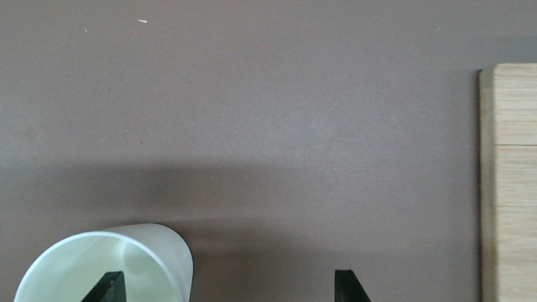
Prompt: Of two statements, 'the wooden cutting board @ (512, 88) is left of the centre' and 'the wooden cutting board @ (512, 88) is right of the centre', which is false, the second or the first?
a: the second b: the first
Response: b

Prompt: Which way should a virtual pan shift the view, right or left, so that the wooden cutting board @ (512, 88) drifts toward the centre?
a: right b: left
Response: a

